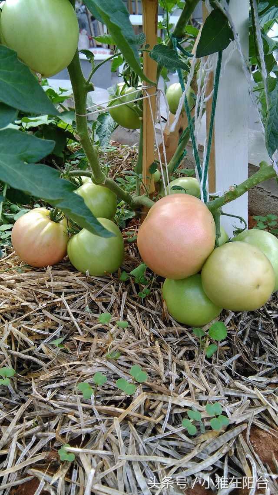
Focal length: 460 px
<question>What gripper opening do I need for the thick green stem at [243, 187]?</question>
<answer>1.0 centimeters</answer>
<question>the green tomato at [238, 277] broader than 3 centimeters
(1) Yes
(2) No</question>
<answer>1</answer>
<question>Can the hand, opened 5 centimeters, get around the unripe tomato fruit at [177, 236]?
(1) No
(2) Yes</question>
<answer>1</answer>
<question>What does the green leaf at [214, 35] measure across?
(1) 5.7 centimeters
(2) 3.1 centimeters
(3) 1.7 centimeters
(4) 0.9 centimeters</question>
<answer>2</answer>
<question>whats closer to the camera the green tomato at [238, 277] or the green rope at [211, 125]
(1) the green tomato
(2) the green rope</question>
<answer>1</answer>
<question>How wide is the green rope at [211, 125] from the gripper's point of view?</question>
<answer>0.4 centimeters</answer>
